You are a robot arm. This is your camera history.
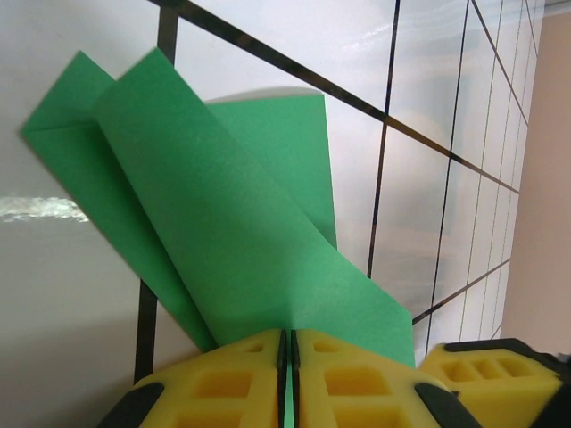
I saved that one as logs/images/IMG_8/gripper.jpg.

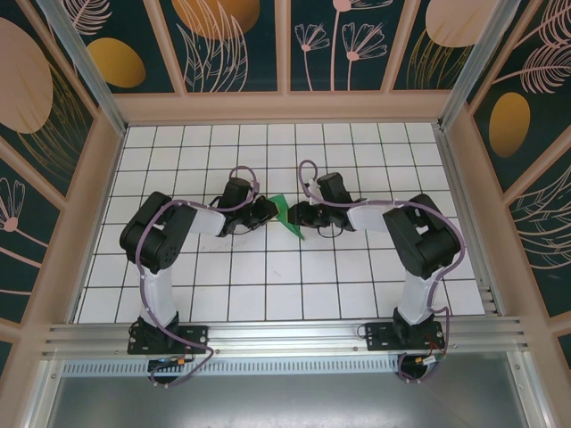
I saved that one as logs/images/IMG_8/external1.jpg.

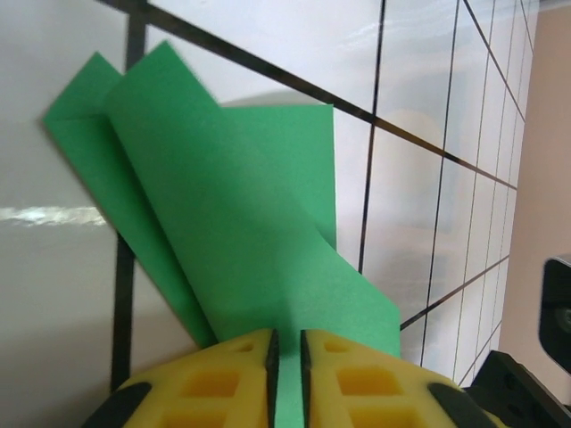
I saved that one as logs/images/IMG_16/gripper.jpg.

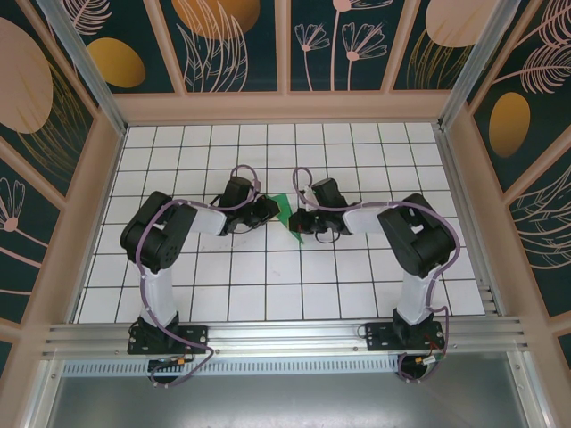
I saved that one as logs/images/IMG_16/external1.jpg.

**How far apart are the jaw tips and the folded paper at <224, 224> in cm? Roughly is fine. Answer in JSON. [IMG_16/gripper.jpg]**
{"result_cm": 4}

